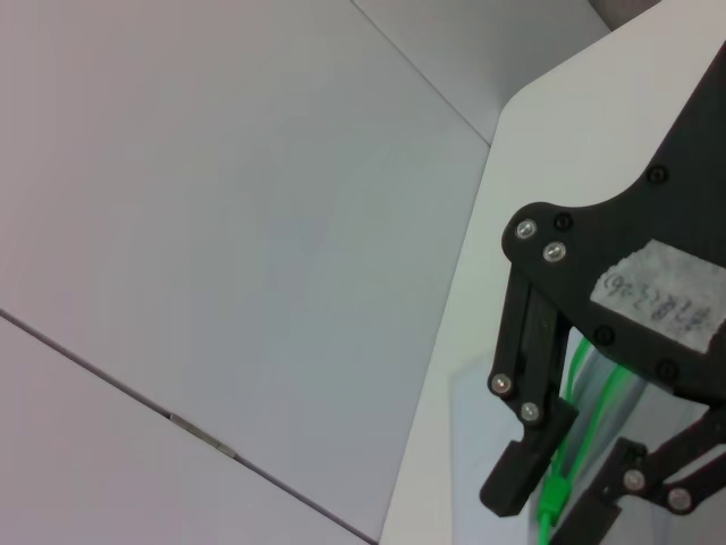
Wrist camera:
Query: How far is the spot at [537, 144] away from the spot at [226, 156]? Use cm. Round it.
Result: Around 31 centimetres, point to point.
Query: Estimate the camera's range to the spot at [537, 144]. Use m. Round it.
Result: 0.64 metres from the camera.
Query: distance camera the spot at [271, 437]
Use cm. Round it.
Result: 44 centimetres, roughly.
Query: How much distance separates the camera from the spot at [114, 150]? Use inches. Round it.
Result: Roughly 17 inches from the viewpoint.
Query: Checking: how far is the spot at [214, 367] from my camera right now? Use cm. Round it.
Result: The spot at [214, 367] sits about 42 centimetres away.
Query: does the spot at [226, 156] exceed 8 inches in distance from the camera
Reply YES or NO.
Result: YES
